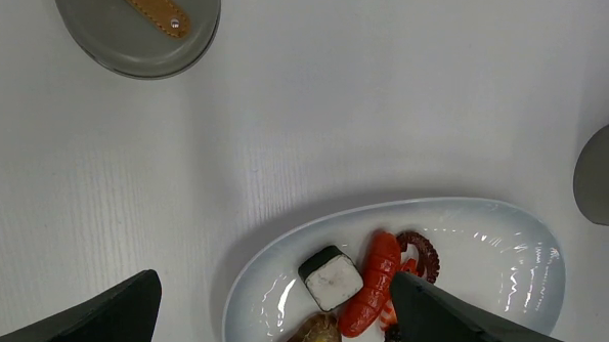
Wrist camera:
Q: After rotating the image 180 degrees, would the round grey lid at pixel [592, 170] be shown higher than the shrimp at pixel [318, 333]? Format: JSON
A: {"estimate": "no"}
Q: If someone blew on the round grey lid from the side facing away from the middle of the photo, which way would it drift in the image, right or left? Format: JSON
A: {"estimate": "left"}
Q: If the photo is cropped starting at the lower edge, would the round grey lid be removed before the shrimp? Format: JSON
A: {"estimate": "no"}
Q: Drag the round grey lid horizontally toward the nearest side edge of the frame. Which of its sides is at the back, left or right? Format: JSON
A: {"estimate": "left"}
